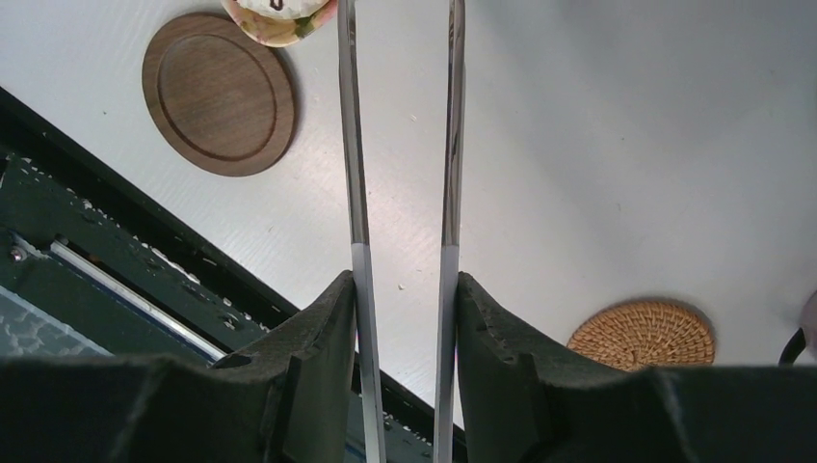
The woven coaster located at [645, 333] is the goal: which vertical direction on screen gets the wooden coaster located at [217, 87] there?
down
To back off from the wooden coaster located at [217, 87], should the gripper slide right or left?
right
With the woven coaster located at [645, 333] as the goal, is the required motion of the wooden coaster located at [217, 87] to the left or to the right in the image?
right
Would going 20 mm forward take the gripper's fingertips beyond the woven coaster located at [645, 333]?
no
